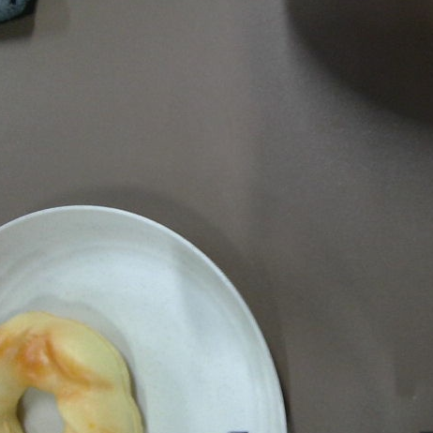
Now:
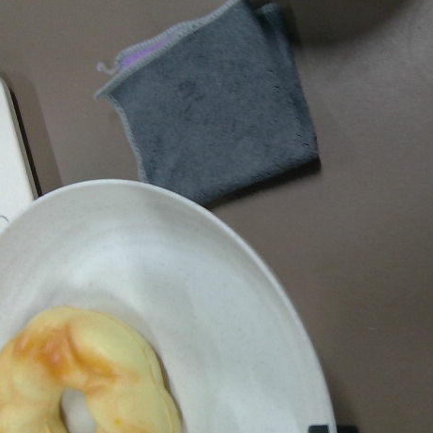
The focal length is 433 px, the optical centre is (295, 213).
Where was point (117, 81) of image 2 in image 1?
out of view
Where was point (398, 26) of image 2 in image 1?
out of view
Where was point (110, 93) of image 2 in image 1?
out of view
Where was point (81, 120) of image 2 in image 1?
out of view
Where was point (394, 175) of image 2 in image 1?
[97, 39]
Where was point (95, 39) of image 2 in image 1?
out of view
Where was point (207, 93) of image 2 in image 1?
out of view
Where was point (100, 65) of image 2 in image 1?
out of view
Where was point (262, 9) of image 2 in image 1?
out of view
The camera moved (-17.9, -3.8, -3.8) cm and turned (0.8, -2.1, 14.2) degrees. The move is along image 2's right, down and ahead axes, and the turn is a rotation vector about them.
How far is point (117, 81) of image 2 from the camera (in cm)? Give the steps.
In image 1: out of view, so can't triangulate
Depth by eye ~ 33.1 cm
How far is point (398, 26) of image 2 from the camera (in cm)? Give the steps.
In image 1: out of view, so can't triangulate
Depth by eye ~ 27.9 cm
